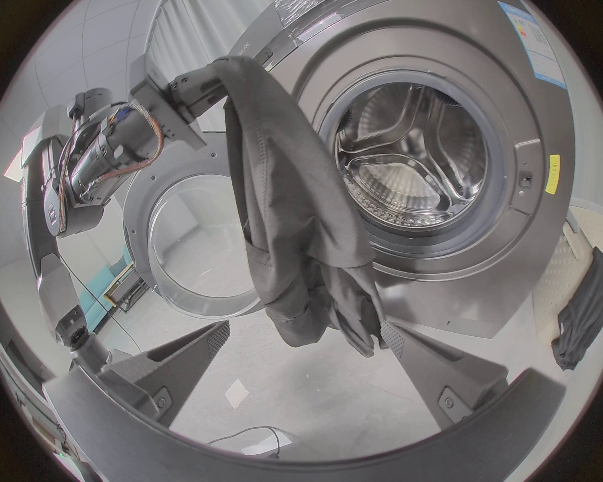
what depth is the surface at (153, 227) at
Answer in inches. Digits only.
10.5

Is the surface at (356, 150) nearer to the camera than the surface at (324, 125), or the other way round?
surface at (324, 125)

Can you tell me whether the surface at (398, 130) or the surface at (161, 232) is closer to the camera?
surface at (161, 232)

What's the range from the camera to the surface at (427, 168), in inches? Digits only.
15.5

